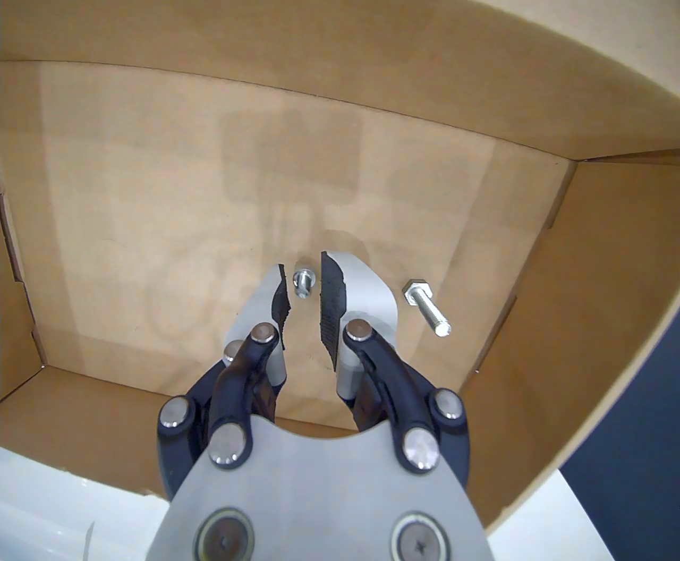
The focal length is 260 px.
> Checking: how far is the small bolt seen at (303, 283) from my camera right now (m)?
About 0.13m
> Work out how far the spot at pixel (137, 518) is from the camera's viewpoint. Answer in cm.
About 28cm
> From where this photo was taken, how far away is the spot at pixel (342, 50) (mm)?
About 74mm
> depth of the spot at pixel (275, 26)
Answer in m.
About 0.07m
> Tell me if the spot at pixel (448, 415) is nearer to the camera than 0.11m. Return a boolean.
True
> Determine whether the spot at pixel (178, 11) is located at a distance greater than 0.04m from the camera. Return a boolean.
True
